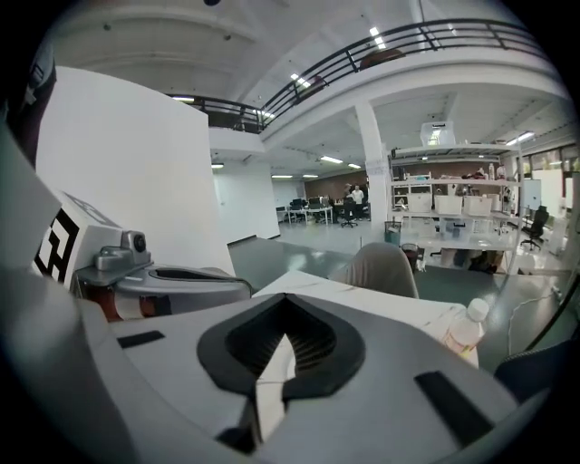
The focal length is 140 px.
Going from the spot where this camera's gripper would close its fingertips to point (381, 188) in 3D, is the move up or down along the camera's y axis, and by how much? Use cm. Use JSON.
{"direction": "up", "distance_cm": 61.9}

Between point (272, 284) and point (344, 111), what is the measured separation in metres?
2.552

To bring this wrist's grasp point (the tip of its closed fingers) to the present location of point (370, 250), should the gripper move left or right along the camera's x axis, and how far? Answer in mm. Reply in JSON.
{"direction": "right", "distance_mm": 459}

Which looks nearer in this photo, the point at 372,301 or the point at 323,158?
the point at 372,301

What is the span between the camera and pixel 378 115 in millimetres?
2003

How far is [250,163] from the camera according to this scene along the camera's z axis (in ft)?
14.201

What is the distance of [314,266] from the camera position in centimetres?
227.4

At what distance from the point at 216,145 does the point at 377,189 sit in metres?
3.063

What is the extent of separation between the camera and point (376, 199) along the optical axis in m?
1.727

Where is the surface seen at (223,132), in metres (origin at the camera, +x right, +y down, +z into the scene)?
(-1.414, -2.077, 2.424)

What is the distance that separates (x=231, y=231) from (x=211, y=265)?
3.160 meters

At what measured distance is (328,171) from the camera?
19.923ft

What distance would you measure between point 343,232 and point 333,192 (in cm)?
251.5

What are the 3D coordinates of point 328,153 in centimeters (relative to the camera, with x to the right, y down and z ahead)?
(144.3, -274.4, 450.4)

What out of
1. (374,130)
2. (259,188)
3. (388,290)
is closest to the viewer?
(388,290)

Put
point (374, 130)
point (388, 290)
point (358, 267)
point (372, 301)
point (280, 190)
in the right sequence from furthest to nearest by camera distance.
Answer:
point (280, 190) → point (374, 130) → point (358, 267) → point (388, 290) → point (372, 301)

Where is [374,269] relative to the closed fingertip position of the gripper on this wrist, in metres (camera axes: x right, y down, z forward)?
(0.480, 0.172, 0.557)

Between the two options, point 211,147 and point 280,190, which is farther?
point 280,190

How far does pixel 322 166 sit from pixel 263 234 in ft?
13.085

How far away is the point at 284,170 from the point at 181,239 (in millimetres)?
5427

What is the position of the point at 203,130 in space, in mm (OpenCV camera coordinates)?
(-818, -948, 1011)

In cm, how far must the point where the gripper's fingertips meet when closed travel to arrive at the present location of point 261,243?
402.1

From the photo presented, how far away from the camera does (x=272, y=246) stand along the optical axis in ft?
12.002

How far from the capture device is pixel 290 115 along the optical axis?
7.309 feet

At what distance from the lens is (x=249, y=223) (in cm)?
446.5

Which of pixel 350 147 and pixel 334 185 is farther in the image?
pixel 334 185

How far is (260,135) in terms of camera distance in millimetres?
3002
